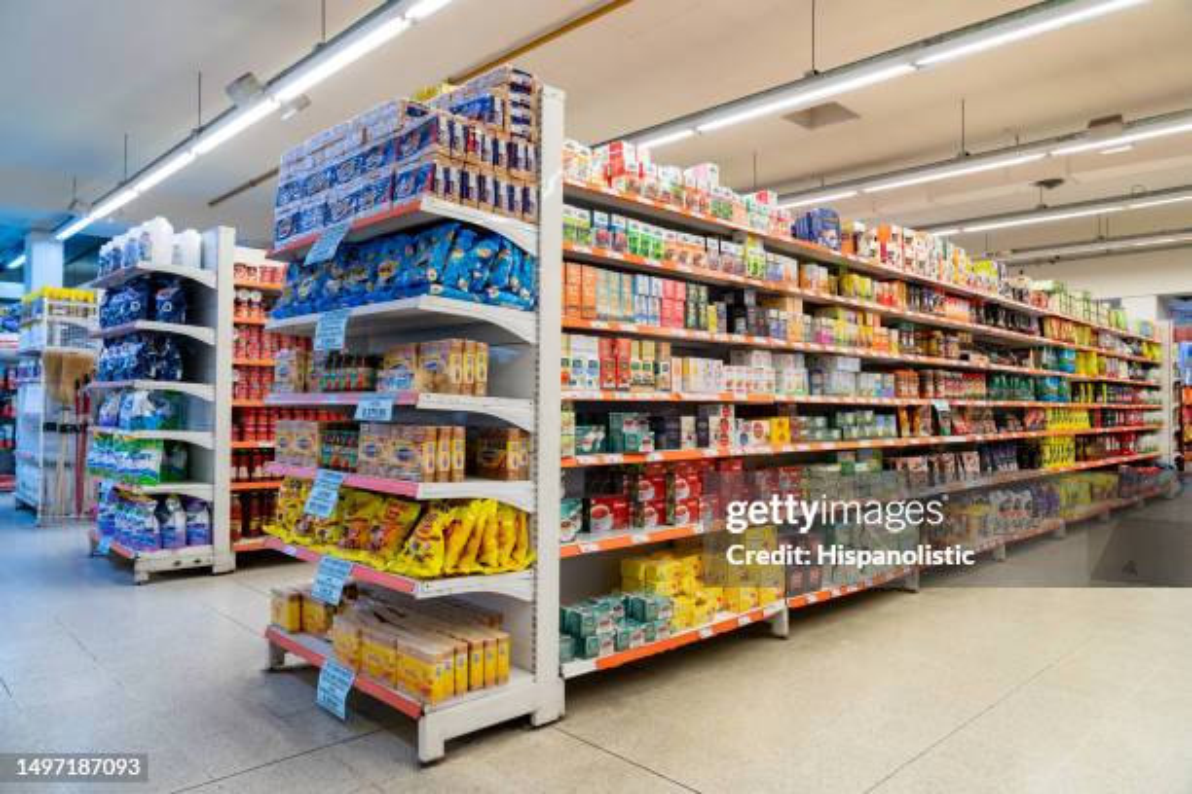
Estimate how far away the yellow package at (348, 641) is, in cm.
313.5
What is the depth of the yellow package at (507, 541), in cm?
298.4
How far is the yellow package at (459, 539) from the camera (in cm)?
283.4
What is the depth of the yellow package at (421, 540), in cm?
278.9
